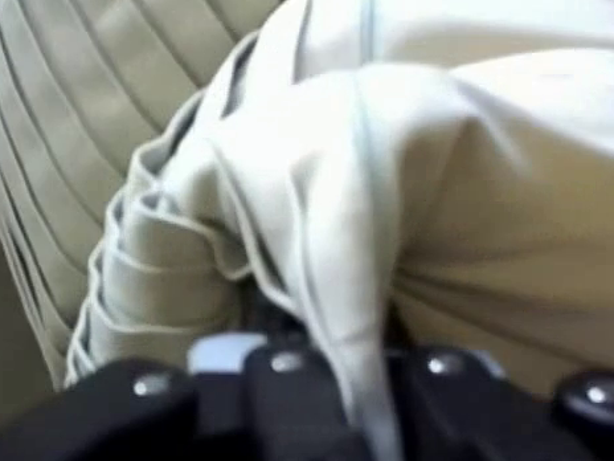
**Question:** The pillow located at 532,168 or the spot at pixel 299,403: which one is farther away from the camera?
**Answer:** pillow located at 532,168

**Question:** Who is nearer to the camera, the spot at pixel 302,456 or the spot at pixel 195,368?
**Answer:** spot at pixel 302,456

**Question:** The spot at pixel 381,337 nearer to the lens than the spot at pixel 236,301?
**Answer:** yes

